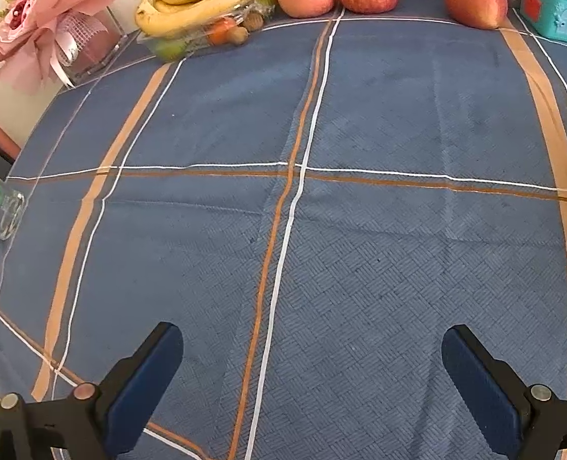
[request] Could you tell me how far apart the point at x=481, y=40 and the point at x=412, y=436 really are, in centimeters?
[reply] 35.3cm
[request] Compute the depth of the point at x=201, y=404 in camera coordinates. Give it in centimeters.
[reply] 17.2cm
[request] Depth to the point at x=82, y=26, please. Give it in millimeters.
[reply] 375mm
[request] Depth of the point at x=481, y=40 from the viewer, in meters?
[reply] 0.230m
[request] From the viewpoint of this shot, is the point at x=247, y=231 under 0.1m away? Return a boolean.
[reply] false
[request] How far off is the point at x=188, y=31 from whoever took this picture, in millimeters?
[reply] 319mm
